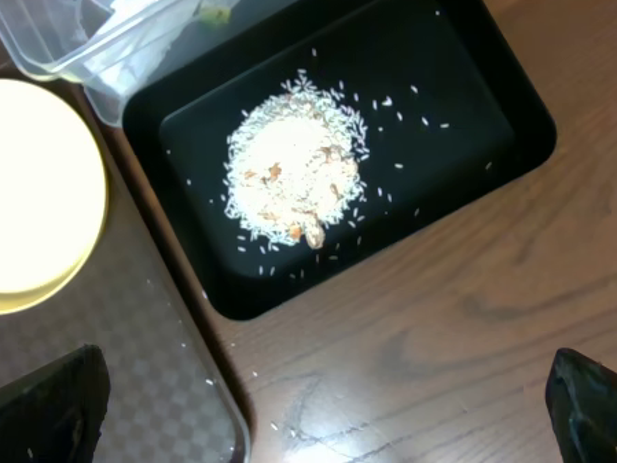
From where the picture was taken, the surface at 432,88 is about 13.5 inches away.
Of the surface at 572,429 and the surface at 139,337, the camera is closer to the surface at 572,429.
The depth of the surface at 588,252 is 13.0 inches.
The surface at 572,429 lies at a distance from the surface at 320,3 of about 13.0 inches.
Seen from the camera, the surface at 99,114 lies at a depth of 14.3 inches.
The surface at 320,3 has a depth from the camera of 13.2 inches.
